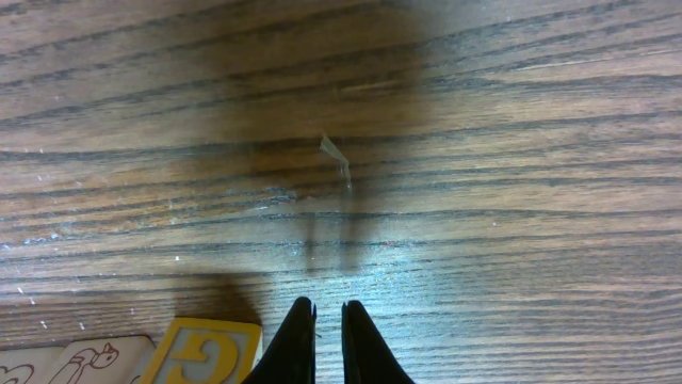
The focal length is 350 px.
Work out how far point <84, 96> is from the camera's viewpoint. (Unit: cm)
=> ~8.3 cm
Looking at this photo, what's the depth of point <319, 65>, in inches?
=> ~3.1 in
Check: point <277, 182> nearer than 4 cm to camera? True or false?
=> false
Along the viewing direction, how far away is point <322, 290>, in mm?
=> ~109 mm
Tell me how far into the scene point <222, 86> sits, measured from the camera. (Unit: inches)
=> ~3.2 in
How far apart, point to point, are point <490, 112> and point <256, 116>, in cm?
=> ~5.7 cm
